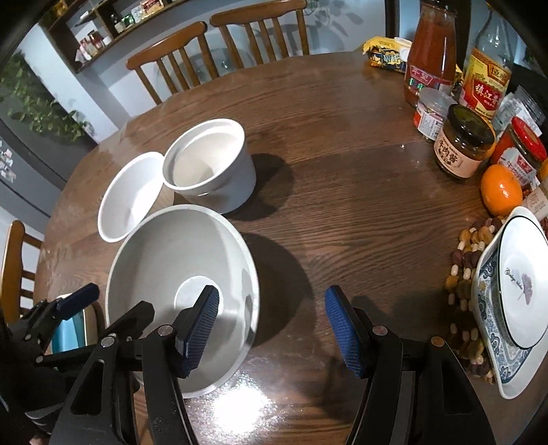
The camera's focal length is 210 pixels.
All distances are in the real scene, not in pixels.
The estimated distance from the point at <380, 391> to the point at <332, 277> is 119 millimetres.
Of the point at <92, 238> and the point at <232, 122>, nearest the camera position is the point at <232, 122>.
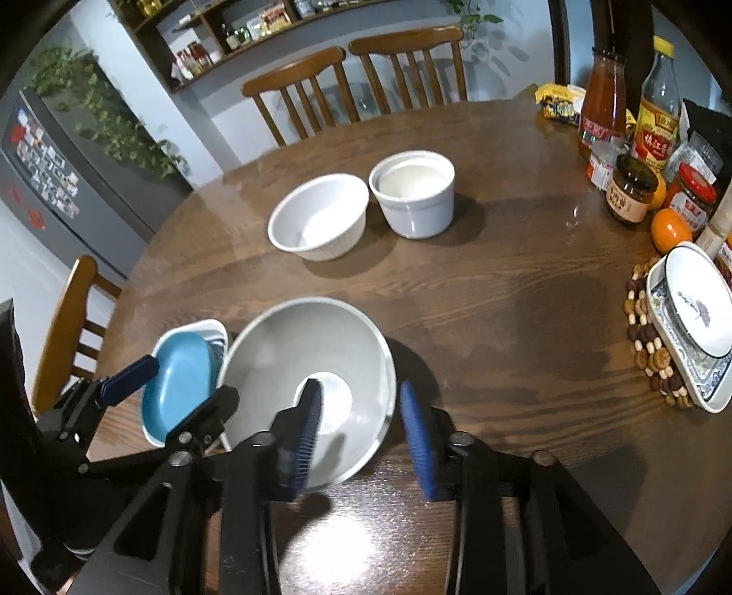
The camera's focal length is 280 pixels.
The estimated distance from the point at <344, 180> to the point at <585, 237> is 275 millimetres.
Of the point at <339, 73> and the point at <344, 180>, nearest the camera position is the point at <344, 180>.
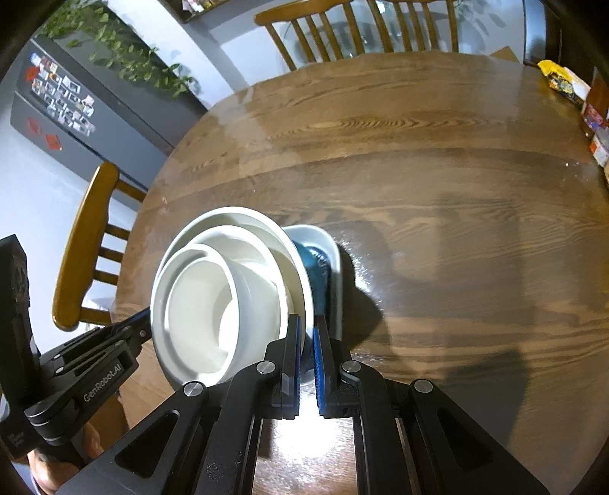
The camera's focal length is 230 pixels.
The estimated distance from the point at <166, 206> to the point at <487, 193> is 502 millimetres.
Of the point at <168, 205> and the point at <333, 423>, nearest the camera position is the point at <333, 423>.
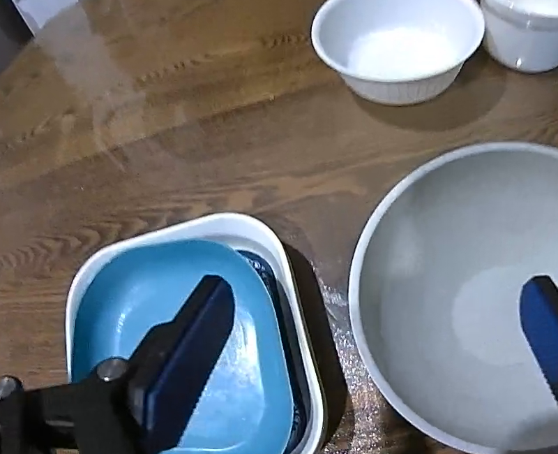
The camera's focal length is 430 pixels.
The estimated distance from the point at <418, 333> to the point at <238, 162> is 164 millimetres.
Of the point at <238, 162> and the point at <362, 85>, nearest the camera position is the point at <362, 85>.
